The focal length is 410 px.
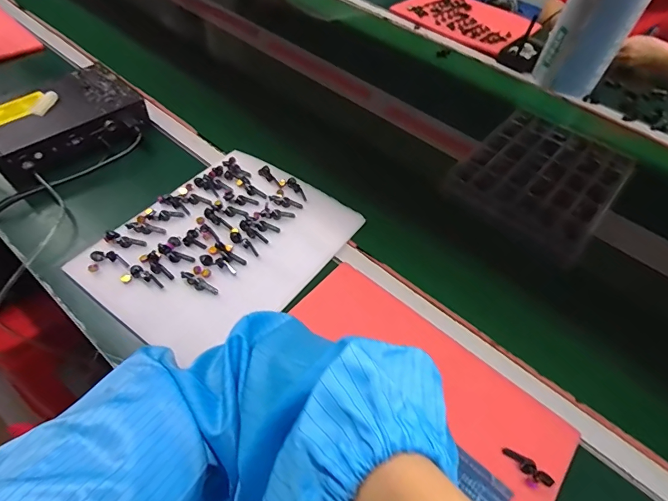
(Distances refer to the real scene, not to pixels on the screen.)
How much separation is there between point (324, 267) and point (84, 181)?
40.8 cm

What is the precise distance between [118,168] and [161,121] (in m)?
0.126

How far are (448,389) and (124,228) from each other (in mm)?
494

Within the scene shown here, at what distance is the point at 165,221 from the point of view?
23.62 inches

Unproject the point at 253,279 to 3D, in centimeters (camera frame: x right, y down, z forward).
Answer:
(-10.9, 4.0, 55.7)

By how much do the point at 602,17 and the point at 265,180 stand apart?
757 millimetres

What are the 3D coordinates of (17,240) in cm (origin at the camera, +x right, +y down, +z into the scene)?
(-47.7, -1.5, 61.6)

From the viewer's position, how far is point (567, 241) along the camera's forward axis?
0.616 metres

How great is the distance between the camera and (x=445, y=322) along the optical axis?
0.555m

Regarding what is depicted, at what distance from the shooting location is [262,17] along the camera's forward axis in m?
1.648

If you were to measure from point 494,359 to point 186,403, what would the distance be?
41.2 centimetres

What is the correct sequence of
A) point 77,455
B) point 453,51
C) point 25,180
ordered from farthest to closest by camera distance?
point 453,51 → point 25,180 → point 77,455

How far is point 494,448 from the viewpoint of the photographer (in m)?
0.453

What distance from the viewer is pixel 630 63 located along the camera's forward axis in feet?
3.147

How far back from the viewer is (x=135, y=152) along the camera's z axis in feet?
2.216

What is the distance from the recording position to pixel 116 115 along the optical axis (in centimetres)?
68.1

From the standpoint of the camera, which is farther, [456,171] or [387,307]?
[456,171]

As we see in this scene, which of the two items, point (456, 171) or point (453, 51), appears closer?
point (456, 171)

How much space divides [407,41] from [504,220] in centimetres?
67.6

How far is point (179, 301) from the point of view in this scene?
1.740ft

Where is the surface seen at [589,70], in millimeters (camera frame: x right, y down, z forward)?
(564, -396, 902)

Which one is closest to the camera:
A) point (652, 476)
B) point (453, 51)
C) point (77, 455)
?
point (77, 455)

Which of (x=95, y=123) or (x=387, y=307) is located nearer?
(x=387, y=307)
